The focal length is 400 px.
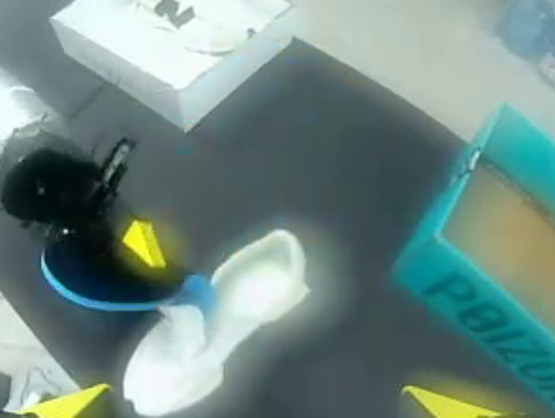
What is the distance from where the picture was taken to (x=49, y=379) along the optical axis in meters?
1.030

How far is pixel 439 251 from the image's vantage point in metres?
0.431

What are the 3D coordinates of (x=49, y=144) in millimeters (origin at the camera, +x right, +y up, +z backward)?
(-195, 61, -302)

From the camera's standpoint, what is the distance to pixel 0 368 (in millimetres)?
1102

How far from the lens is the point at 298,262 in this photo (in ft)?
1.483

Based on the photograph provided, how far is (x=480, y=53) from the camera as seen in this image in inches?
77.35

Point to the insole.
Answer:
(96, 287)

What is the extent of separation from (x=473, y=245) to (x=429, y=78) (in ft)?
5.023

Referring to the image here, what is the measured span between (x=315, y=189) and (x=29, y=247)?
46.3 cm

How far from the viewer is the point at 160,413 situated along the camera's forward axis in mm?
418

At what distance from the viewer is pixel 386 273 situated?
0.557 meters

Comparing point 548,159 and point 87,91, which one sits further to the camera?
point 87,91

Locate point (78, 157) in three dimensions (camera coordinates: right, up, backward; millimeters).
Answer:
(-176, 49, -320)

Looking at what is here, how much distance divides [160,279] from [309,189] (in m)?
0.346

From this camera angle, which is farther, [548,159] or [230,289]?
[548,159]

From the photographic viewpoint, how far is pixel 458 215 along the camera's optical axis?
59.4 centimetres

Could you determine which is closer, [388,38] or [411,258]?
[411,258]

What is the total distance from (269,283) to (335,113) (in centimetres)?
33.1

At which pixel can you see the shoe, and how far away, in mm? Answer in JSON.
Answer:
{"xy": [219, 321], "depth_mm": 449}

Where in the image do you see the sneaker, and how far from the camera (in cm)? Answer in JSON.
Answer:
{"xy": [190, 4], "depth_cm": 67.5}
